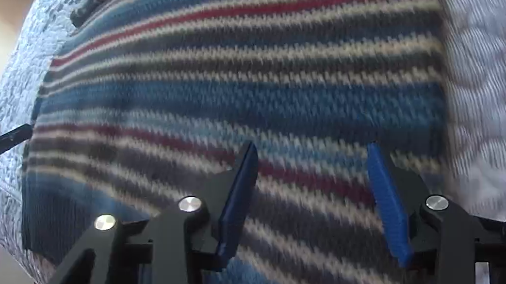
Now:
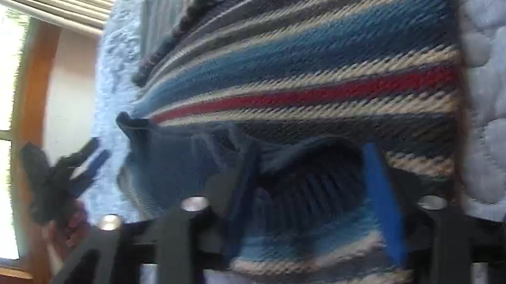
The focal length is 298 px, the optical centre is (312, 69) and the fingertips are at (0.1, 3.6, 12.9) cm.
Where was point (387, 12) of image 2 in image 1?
out of view
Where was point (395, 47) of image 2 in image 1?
out of view
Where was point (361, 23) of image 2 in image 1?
out of view
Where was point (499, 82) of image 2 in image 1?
[470, 4]
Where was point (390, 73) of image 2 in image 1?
out of view
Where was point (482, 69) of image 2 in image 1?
out of view
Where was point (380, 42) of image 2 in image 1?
out of view
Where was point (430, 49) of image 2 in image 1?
out of view
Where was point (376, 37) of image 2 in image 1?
out of view
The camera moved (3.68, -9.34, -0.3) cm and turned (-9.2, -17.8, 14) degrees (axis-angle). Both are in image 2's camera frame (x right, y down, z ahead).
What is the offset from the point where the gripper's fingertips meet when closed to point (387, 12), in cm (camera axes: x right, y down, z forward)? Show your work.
In image 1: out of view, so can't triangulate
Estimated depth: about 15.5 cm
Right of the camera: about 4.1 cm
Down from the camera: about -3.1 cm
Offset = (right, down, depth) - fingertips = (4.1, -3.1, 15.5) - (0.1, 3.6, 12.9) = (4.0, -6.7, 2.6) cm
If I closed now, would that point be between the fingertips? no
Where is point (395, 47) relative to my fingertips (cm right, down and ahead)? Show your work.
In image 1: out of view, so can't triangulate
Estimated depth: about 14.8 cm
Right of the camera = (x - centre x) * depth / focal length = (395 - 312) * 14.8 / 298 = 4.1 cm
Down from the camera = (y - centre y) * depth / focal length = (47 - 69) * 14.8 / 298 = -1.1 cm
Offset = (right, down, depth) - fingertips = (4.1, -1.1, 14.8) - (0.1, 3.6, 12.9) = (4.0, -4.7, 1.9) cm
If I closed now, would that point be between the fingertips? no
